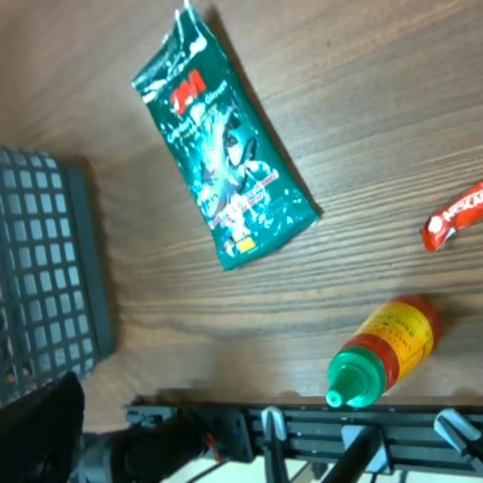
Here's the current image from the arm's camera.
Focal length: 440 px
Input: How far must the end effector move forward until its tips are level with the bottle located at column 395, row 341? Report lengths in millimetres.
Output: 192
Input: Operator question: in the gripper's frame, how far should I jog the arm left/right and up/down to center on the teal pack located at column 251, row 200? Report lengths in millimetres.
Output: 47 left and 91 down
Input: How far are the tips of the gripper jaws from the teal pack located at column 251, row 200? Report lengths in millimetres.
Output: 402
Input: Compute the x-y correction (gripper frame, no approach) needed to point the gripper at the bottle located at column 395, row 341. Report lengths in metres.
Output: 0.076 right and 0.131 down
